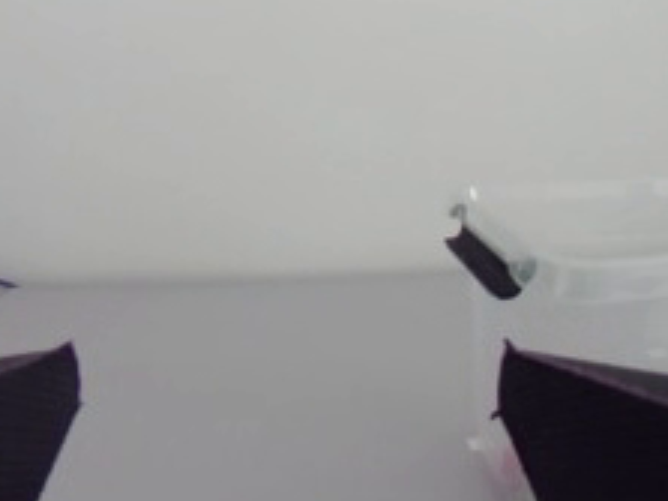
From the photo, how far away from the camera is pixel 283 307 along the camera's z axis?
73.0 centimetres

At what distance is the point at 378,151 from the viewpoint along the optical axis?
0.788 m

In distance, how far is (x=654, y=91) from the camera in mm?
800

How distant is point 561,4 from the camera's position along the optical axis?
0.758 metres

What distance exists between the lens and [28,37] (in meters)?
0.710

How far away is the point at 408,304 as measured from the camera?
73.5 cm

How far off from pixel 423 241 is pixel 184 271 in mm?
293

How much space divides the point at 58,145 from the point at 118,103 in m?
0.090

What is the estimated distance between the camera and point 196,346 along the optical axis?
0.633 meters

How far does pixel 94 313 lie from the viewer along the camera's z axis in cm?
70.9

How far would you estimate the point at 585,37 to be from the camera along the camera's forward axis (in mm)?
772

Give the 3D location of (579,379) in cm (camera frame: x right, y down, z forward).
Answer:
(3.2, 1.7, 8.4)

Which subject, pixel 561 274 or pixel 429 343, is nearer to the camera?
pixel 561 274

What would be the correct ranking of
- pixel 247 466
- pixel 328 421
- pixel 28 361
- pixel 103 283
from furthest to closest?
pixel 103 283 > pixel 328 421 > pixel 247 466 > pixel 28 361

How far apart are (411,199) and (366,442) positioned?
1.301 feet

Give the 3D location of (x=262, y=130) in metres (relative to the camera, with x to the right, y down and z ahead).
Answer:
(-0.082, -0.137, 0.768)

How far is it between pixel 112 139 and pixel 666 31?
71.3cm

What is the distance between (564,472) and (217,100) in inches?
28.21

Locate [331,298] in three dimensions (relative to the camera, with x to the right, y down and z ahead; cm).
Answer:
(-0.3, 5.3, 75.3)

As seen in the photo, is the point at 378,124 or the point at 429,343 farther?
the point at 378,124

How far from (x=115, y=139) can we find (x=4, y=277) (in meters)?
0.234

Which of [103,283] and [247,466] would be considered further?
[103,283]

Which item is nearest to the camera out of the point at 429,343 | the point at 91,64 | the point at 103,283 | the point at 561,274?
the point at 561,274
